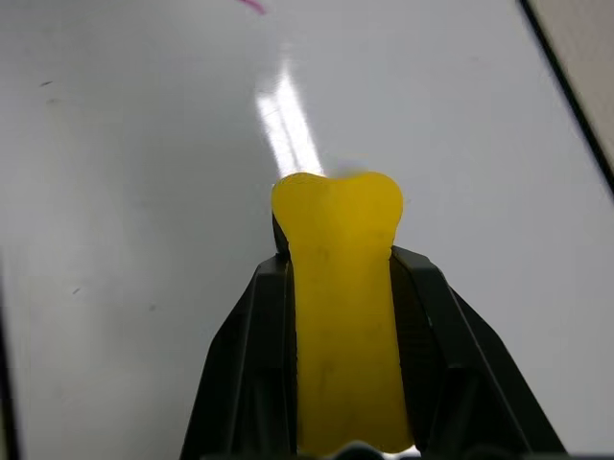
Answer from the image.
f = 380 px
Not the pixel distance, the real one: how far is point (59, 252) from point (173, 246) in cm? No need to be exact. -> 3 centimeters
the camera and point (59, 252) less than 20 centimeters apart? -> yes
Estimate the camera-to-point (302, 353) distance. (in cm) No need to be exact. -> 8 centimeters
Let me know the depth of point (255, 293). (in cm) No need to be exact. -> 7 centimeters
